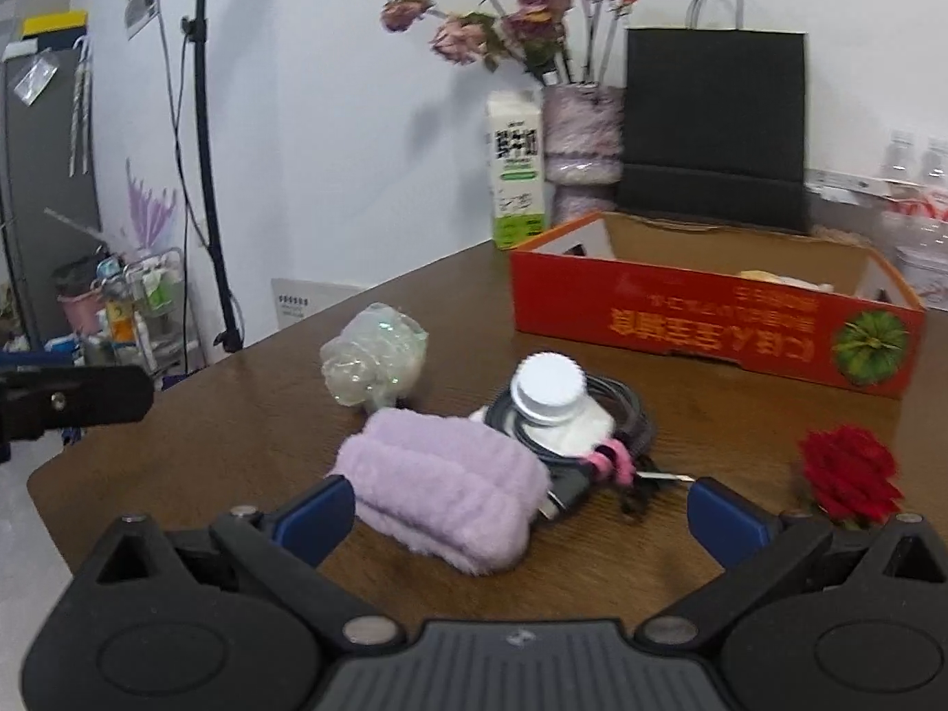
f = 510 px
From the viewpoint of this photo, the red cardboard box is 0.38 m away.
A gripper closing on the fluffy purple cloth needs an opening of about 0.06 m.
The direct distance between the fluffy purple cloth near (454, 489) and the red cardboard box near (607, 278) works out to 0.24 m.
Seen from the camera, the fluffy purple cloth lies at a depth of 0.19 m.
